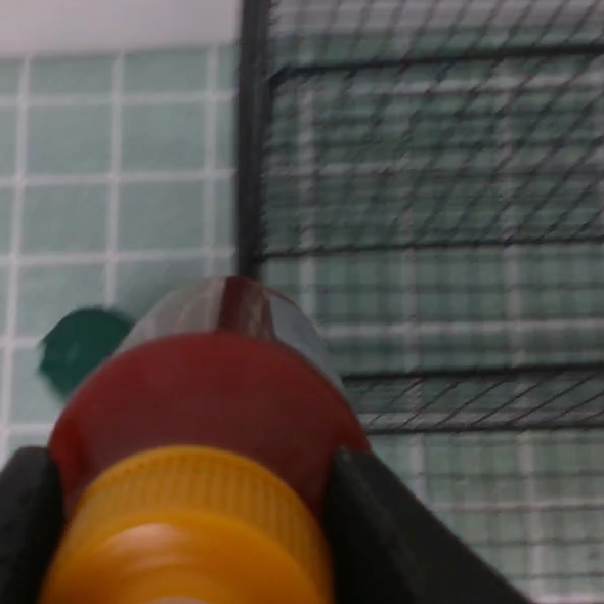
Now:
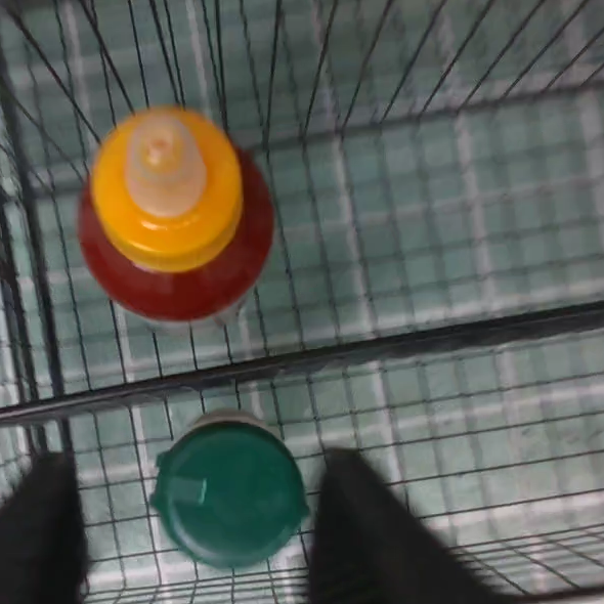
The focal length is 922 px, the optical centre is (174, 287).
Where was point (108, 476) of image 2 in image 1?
hidden
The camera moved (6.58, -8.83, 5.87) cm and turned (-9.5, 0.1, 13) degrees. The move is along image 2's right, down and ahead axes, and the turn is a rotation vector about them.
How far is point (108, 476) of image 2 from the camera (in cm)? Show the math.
In image 1: hidden, so can't triangulate
Depth ≈ 37.6 cm
